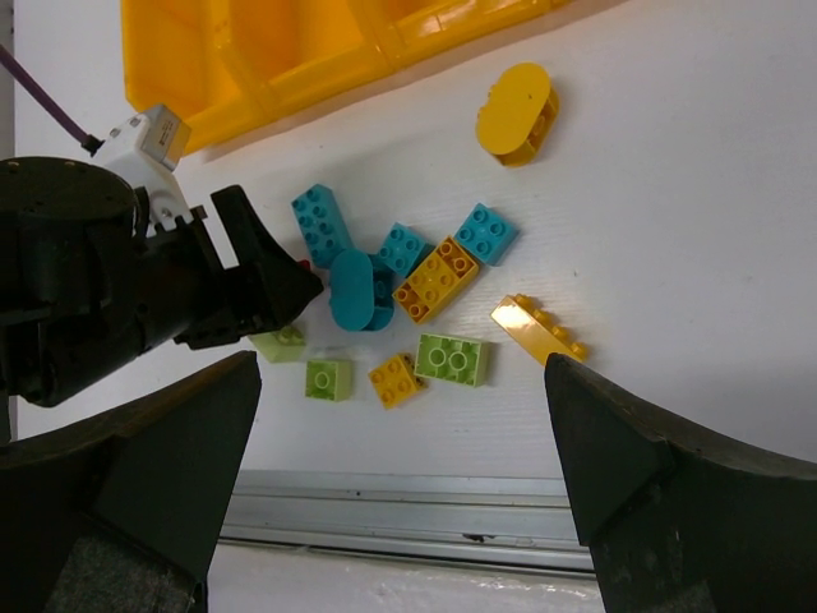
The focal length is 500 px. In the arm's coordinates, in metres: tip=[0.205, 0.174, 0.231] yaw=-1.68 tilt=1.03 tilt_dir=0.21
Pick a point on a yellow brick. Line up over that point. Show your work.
Yellow brick: pixel (529, 325)
Spot straight below the gripper: (564, 352)
Gap right in the picture ≈ -0.015 m
Gap up in the picture ≈ 0.018 m
Picture right, in the arm's axes = (cos(yaw), sin(yaw)) = (cos(-1.68), sin(-1.68)) = (-0.109, -0.994)
Picture up, in the arm's axes = (-sin(yaw), cos(yaw)) = (0.994, -0.109)
Move = gap right × picture right + gap up × picture up = -0.015 × (-0.109, -0.994) + 0.018 × (0.994, -0.109) = (0.020, 0.013) m
Goal = tip + move = (0.205, 0.174) + (0.020, 0.013) = (0.225, 0.187) m
Length of the move = √(0.020² + 0.013²) = 0.024 m
Lined up before moving (within 0.02 m)? 0.024 ≥ 0.02, so no
